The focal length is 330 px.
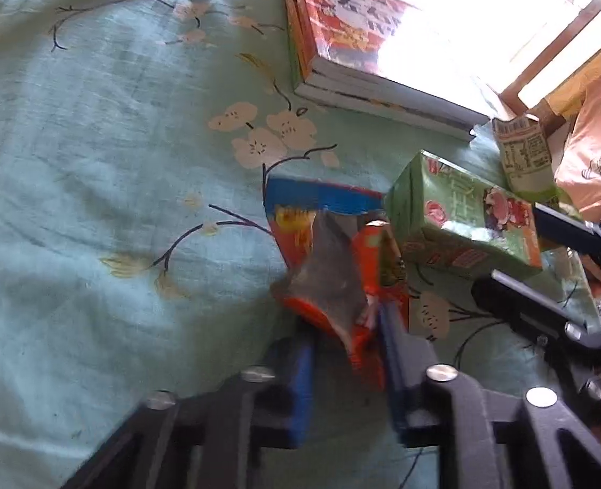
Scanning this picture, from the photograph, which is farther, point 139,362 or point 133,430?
point 139,362

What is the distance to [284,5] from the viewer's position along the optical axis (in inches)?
8.80

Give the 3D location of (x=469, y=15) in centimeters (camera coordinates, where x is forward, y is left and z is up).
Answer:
(223.2, -151.8, 217.1)

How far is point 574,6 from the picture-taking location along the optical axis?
1.560 m

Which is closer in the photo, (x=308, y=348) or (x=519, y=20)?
(x=308, y=348)

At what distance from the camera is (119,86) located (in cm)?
14.3

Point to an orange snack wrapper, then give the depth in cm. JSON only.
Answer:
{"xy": [338, 284], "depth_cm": 10.2}

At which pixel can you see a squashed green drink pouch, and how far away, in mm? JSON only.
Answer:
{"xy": [526, 150], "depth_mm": 220}

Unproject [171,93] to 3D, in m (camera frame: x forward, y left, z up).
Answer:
(0.153, 0.072, 0.078)

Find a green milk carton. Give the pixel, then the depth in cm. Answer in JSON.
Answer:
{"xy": [460, 225], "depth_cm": 14.1}

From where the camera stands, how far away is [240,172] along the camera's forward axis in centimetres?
14.8

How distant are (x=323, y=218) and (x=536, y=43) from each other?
3.372 metres

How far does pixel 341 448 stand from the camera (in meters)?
0.108

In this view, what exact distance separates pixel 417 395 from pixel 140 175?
0.435 ft

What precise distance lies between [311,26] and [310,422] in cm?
21.2

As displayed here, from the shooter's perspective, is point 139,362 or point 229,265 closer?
point 139,362

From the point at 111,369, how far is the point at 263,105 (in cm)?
14.8

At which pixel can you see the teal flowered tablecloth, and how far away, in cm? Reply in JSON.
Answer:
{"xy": [77, 162], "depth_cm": 12.0}

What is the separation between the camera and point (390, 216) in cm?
16.4

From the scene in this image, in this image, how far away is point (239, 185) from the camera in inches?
5.73

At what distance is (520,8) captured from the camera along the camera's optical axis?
75.80 inches
